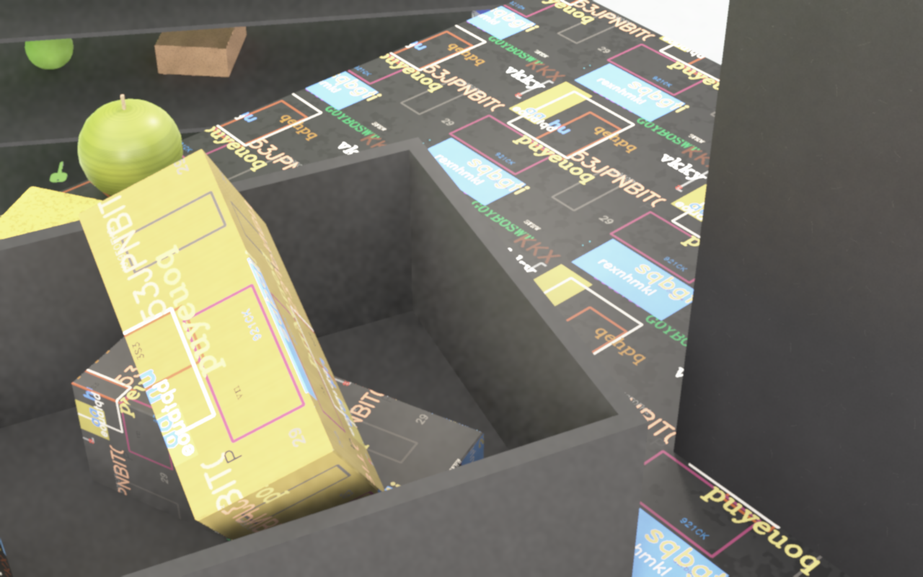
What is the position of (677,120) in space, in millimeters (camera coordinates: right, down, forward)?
(157, -123, 1109)

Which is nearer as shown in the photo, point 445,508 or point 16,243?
point 445,508

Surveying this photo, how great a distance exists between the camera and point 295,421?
638 mm

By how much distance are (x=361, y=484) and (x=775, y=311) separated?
21.5 cm

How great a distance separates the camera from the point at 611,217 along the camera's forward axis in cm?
101.3

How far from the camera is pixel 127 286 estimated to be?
0.678 meters

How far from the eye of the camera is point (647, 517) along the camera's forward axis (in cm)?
80.0

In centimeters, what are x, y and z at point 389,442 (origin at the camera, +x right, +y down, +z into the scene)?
(-3.5, 7.5, 73.8)

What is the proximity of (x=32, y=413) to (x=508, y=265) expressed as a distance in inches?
11.31

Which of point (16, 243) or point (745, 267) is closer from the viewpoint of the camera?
point (745, 267)

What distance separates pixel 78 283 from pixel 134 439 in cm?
9.8

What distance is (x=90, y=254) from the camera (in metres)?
0.807

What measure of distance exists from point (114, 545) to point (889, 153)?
1.405ft

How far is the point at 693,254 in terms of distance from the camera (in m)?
0.981

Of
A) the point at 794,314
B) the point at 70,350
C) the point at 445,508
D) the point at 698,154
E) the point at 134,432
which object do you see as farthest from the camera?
the point at 698,154

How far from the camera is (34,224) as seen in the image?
96.4 centimetres

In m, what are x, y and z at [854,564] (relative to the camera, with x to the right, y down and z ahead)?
(0.197, 0.138, 0.762)

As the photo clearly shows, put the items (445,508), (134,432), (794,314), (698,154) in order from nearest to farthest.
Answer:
(445,508), (794,314), (134,432), (698,154)

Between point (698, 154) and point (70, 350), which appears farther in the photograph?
point (698, 154)

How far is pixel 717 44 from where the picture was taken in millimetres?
2737

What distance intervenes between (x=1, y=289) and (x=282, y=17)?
4.485 feet

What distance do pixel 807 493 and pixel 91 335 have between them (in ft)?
1.288

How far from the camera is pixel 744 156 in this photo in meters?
0.701
